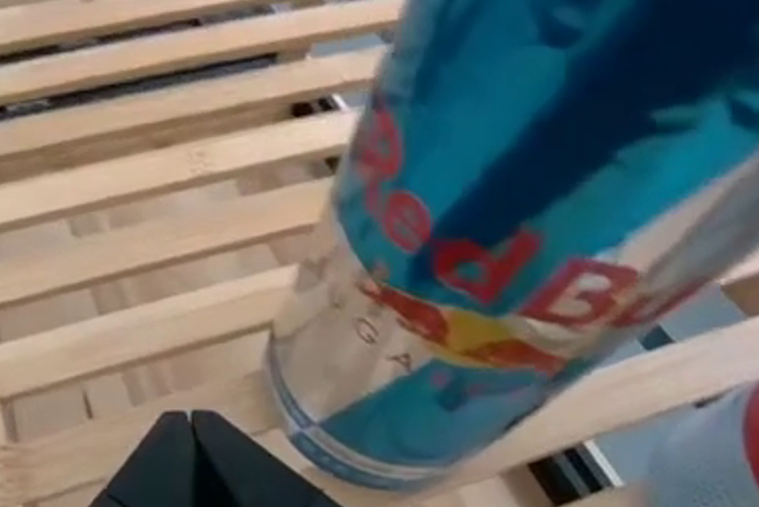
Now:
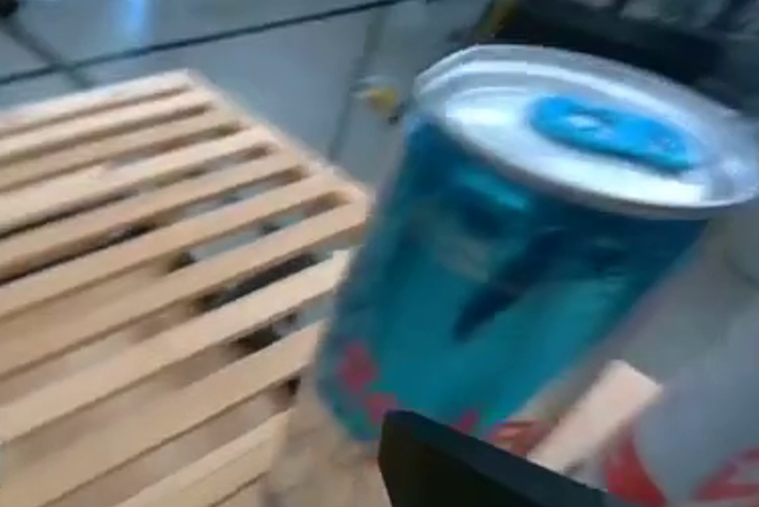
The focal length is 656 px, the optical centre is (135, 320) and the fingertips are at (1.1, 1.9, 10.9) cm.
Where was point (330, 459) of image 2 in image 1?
[340, 300]
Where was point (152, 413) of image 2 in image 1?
[178, 224]
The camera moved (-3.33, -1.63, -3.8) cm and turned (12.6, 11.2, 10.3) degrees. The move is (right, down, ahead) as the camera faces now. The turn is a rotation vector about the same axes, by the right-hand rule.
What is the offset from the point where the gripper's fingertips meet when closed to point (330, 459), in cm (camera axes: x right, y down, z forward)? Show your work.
Same point in image 1: (340, 300)
Lens distortion: small
Corrected for the turn = (340, 300) rotated by (-12.6, -11.2, -10.3) degrees = (214, 419)
Disparity in x = 214 - 330 = -116 px
Pixels from centre = 214 - 135 = 79 px
Depth = (focal length * move right - pixels from centre * move ahead) / disparity = (656 * (-3.33) - 79 * (-3.8)) / (-116) = (-2184.48 - (-300.2)) / (-116) = -1884.28 / (-116) = 16.2 cm
Right of the camera = (x - centre x) * depth / focal length = (330 - 135) * 16.2 / 656 = 4.8 cm
Down from the camera = (y - centre y) * depth / focal length = (459 - 320) * 16.2 / 656 = 3.4 cm
Offset = (right, down, depth) - fingertips = (4.8, 3.4, 16.2) - (1.1, 1.9, 10.9) = (3.7, 1.5, 5.3) cm
If I closed now, would that point be between the fingertips? no
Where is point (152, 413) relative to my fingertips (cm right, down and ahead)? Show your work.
Same point in image 1: (178, 224)
Lens distortion: small
Corrected for the turn = (178, 224) rotated by (-12.6, -11.2, -10.3) degrees = (45, 374)
Disparity in x = 45 - 152 = -107 px
Pixels from centre = 45 - 135 = -90 px
Depth = (focal length * move right - pixels from centre * move ahead) / disparity = (656 * (-3.33) - (-90) * (-3.8)) / (-107) = (-2184.48 - 342) / (-107) = -2526.48 / (-107) = 23.6 cm
Right of the camera = (x - centre x) * depth / focal length = (152 - 135) * 23.6 / 656 = 0.6 cm
Down from the camera = (y - centre y) * depth / focal length = (413 - 320) * 23.6 / 656 = 3.3 cm
Offset = (right, down, depth) - fingertips = (0.6, 3.3, 23.6) - (1.1, 1.9, 10.9) = (-0.5, 1.4, 12.7) cm
If I closed now, would that point be between the fingertips? no
